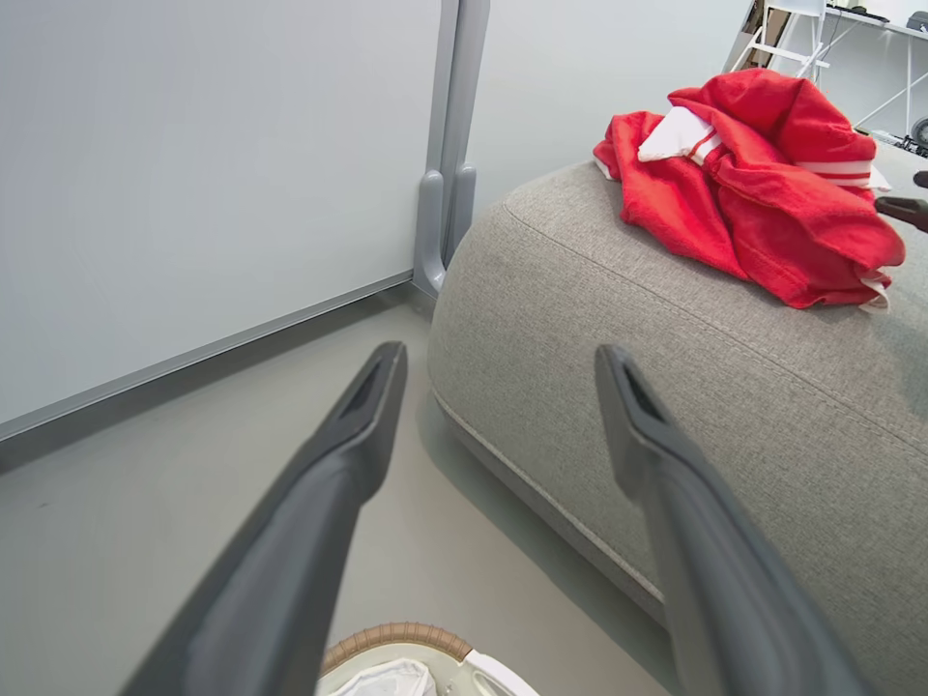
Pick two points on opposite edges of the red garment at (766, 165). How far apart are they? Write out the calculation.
True size: about 14.1 cm
Opposite edges: (719, 269), (805, 80)
Size in the image = sqrt((805 - 719)^2 + (269 - 80)^2) = 208 px
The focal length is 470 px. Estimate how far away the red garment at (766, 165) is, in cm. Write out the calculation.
Distance from the camera = focal length * true size / size in the image = 470 * 14.1 / 208 = 31.9 cm
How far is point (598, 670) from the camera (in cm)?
42.4
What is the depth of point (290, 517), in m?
0.06
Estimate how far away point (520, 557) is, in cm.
49.4
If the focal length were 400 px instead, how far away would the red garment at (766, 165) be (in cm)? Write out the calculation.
Distance from the camera = focal length * true size / size in the image = 400 * 14.1 / 208 = 27.1 cm
